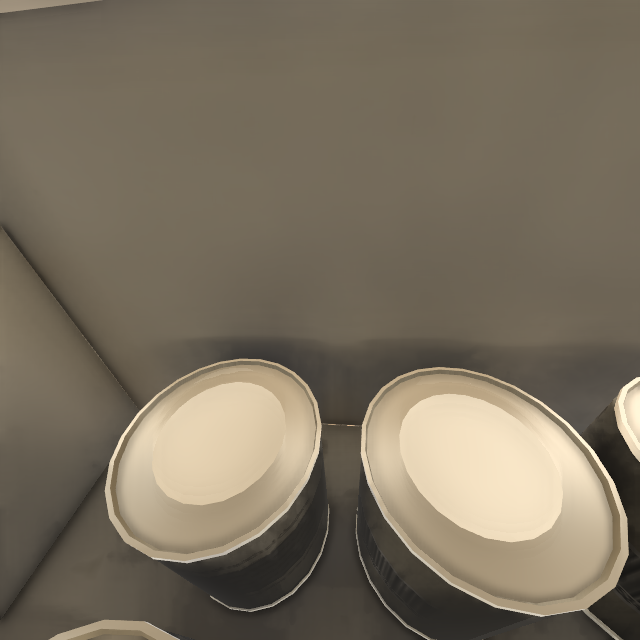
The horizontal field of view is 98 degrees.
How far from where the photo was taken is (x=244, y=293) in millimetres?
201

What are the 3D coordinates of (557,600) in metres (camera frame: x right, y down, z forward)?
(0.082, 0.097, 0.095)

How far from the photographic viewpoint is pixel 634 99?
12.0cm

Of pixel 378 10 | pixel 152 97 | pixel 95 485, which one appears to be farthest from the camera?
pixel 95 485

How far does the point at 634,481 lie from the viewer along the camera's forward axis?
0.13 m

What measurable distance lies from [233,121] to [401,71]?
8.2 cm

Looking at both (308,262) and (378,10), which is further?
(308,262)

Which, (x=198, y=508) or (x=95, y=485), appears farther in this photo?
(x=95, y=485)

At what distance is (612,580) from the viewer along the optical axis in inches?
3.80

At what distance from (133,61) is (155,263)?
10.7 cm

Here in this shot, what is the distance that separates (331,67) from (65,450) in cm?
32.5

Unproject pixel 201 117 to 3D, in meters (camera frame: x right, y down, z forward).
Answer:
(-0.060, -0.102, 0.138)

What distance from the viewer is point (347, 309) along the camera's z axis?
0.20 metres

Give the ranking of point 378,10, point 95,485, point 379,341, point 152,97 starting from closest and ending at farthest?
point 378,10 → point 152,97 → point 379,341 → point 95,485

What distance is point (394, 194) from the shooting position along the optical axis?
5.96 inches

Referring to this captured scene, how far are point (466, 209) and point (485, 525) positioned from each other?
152mm

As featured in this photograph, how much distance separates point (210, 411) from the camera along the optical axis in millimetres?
166

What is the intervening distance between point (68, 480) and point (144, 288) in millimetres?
178

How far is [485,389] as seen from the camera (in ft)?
0.55

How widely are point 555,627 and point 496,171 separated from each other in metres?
0.27

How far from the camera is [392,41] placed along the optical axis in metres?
0.12

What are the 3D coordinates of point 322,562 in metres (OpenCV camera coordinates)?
(0.002, 0.177, 0.201)
